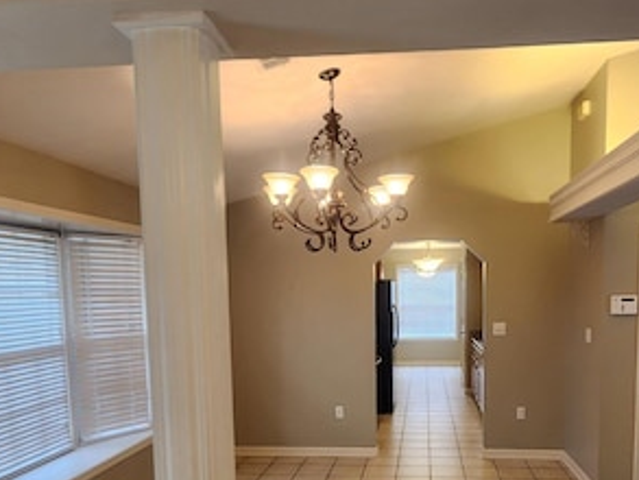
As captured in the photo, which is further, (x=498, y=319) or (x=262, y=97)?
(x=498, y=319)

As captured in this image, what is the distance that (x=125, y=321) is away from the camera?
416cm

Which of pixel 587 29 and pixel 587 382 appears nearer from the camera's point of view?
pixel 587 29

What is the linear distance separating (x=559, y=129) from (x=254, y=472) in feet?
13.6

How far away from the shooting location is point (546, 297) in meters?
4.99

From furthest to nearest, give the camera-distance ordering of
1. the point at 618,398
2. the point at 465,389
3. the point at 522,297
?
the point at 465,389 → the point at 522,297 → the point at 618,398

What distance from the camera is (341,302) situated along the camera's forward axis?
5.35m

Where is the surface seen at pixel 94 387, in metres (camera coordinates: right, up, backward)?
(-1.50, -1.04, -3.90)

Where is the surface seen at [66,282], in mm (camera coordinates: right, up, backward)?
(-1567, -319, -3790)

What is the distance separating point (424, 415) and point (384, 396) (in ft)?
1.88

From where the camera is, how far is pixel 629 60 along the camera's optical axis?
13.2ft

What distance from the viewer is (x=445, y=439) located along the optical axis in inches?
222

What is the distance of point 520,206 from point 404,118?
5.05ft

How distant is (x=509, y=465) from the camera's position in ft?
15.4

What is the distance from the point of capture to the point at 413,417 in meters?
6.71

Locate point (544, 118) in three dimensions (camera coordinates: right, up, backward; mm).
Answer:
(2065, 1051, -5106)

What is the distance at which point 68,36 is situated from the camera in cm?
133

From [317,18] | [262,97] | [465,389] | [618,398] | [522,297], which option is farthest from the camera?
[465,389]

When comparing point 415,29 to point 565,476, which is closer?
point 415,29

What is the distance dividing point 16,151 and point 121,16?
2.19 m

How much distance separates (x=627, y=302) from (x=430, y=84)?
214 cm

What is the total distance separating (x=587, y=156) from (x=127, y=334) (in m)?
3.78
